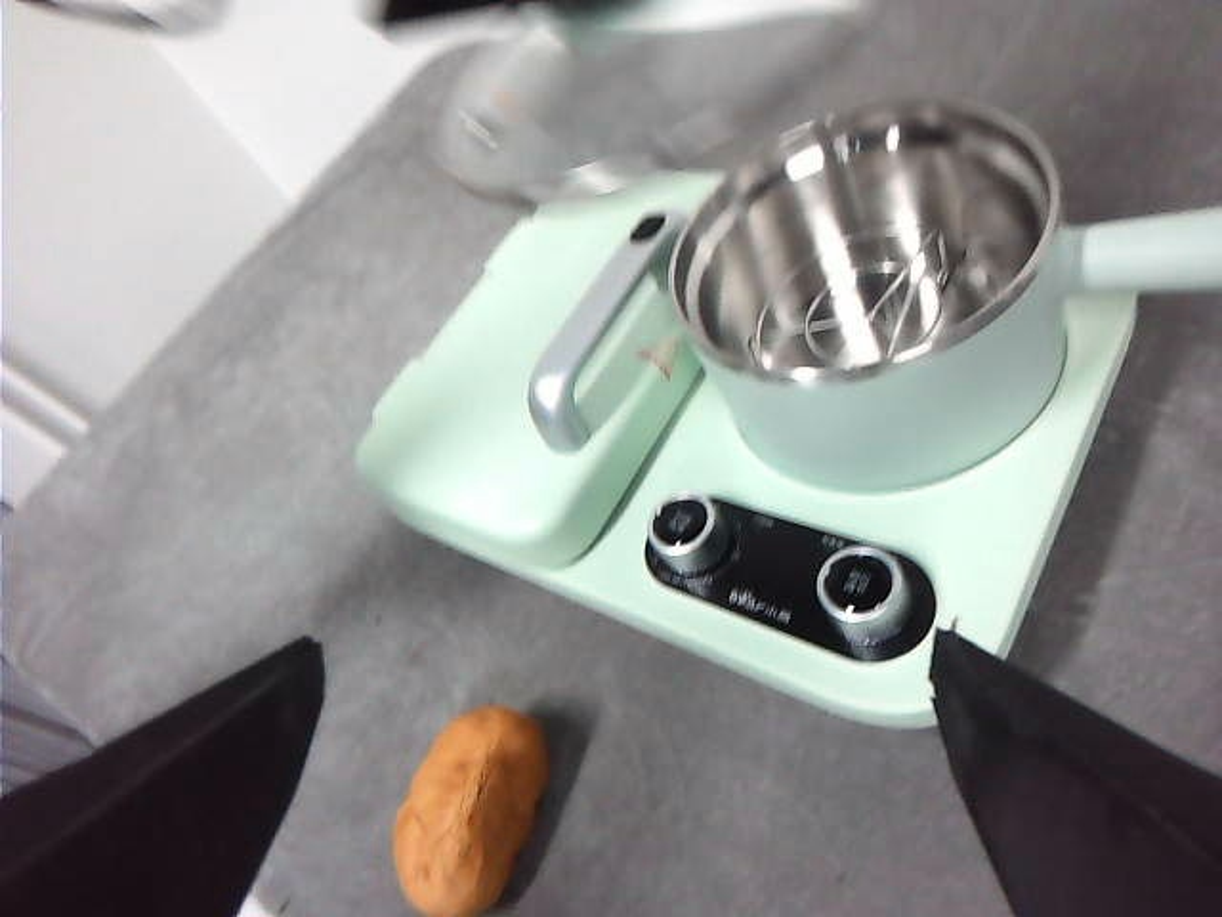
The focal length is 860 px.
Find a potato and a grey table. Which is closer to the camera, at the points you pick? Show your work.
Potato: at (472, 809), depth ~ 38.3 cm
Grey table: at (231, 554), depth ~ 62.4 cm
Comparison: 38.3 < 62.4
Closer: potato
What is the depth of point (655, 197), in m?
0.506
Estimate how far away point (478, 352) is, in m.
0.499
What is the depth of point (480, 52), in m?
0.977
